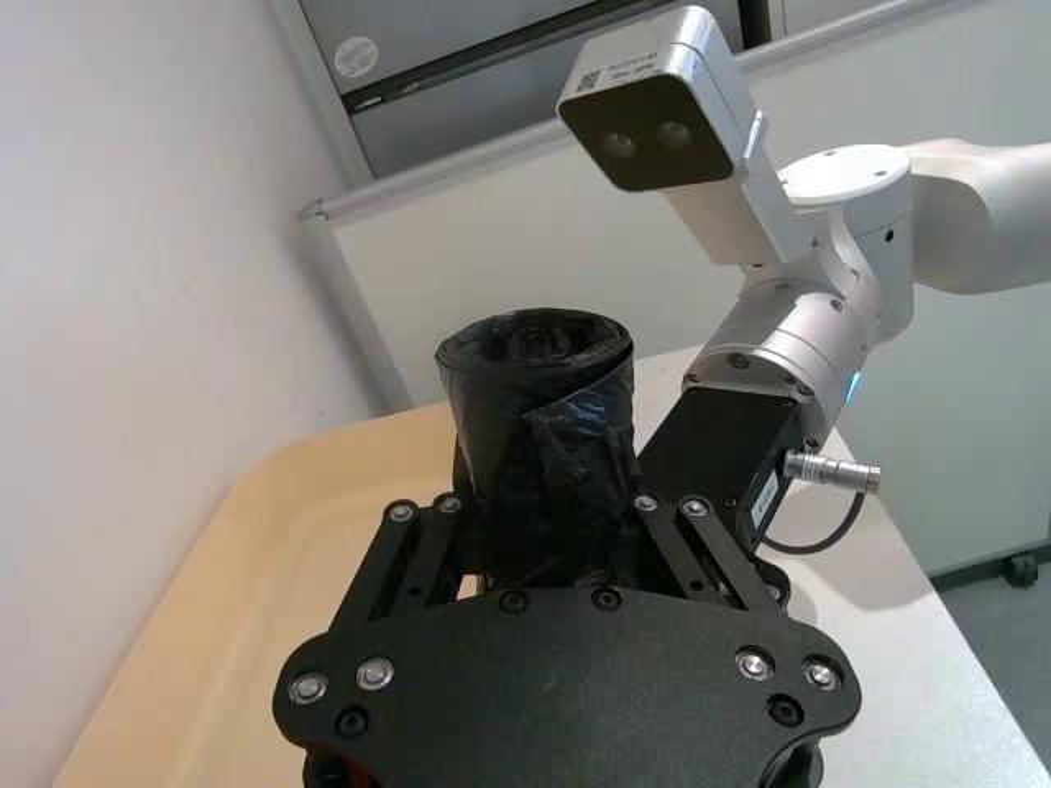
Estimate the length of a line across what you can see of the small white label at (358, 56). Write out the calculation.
Physical span ≈ 6.1 cm
Edges: (335, 56), (376, 56)
Span in pixels = 376 - 335 = 41 px
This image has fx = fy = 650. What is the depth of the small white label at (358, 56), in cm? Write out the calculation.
Distance = focal length × physical span / span in pixels = 650 × 6.1 / 41 = 96.7 cm
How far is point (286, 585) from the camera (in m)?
0.586
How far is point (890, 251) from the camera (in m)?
0.284
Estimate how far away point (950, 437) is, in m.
1.019
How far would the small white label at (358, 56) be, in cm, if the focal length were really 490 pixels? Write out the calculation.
Distance = focal length × physical span / span in pixels = 490 × 6.1 / 41 = 72.9 cm
